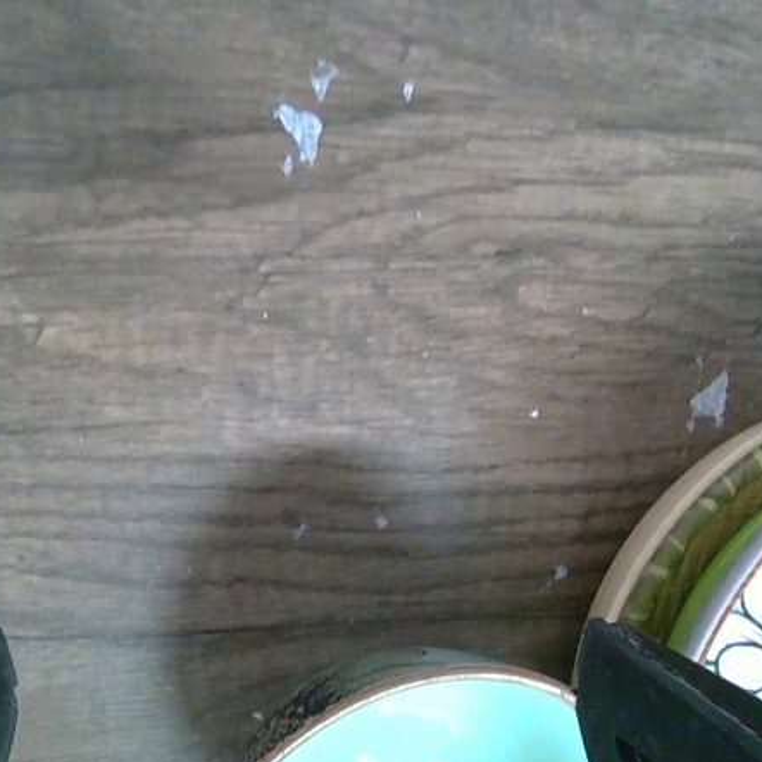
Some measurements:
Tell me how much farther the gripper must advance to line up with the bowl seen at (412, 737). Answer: 65 millimeters
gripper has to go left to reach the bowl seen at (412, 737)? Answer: No
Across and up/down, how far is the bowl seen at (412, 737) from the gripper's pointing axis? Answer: Right: 34 millimeters, down: 92 millimeters
